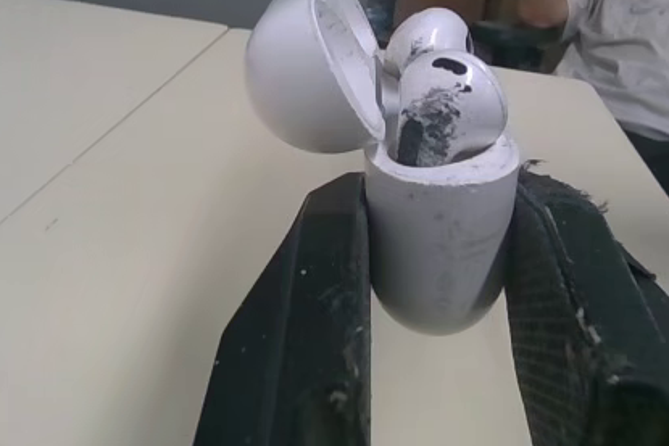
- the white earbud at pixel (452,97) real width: 14 millimetres.
